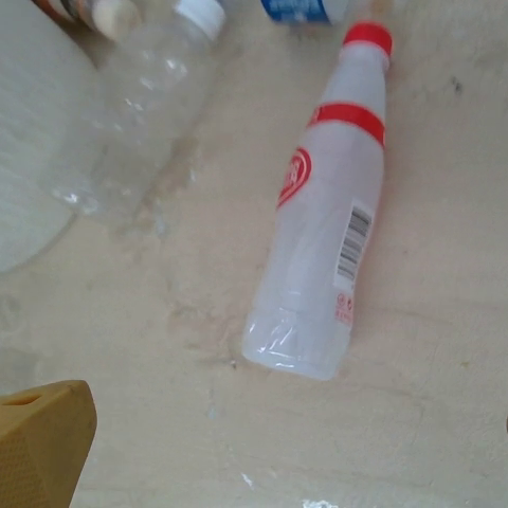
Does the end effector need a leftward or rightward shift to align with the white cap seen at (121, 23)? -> Left.
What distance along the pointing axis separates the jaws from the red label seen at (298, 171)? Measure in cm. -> 14.8 centimeters.
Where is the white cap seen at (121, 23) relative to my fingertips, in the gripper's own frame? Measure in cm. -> Left by 13.9 centimeters, up by 8.6 centimeters and forward by 28.8 centimeters.
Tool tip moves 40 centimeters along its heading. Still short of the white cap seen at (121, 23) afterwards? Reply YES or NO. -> NO.
